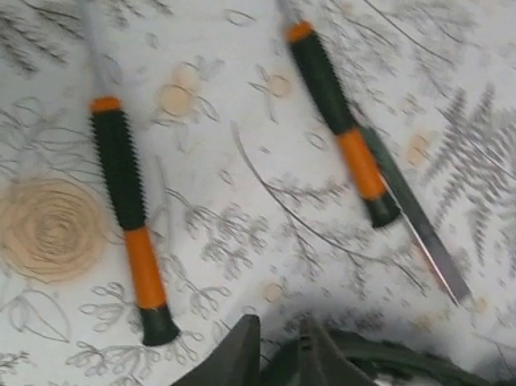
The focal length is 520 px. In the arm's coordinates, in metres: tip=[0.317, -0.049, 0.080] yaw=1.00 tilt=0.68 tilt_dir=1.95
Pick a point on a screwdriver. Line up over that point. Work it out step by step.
Screwdriver: pixel (111, 133)
Going straight down, the gripper lands at: (205, 255)
Offset right in the image ~ -0.032 m
Offset up in the image ~ 0.050 m
Image right, in the arm's axes = (cos(yaw), sin(yaw)) = (cos(1.00), sin(1.00)) = (0.540, 0.841)
Image up, in the arm's axes = (-sin(yaw), cos(yaw)) = (-0.841, 0.540)
Move = offset right * image right + offset up * image up = -0.032 * (0.540, 0.841) + 0.050 * (-0.841, 0.540) = (-0.059, 0.000) m
New position = tip + move = (0.317, -0.049) + (-0.059, 0.000) = (0.258, -0.049) m
Distance to move = sqrt((-0.059)**2 + 0.000**2) = 0.059 m
Already lined up (within 0.02 m)? 0.059 >= 0.02, so no
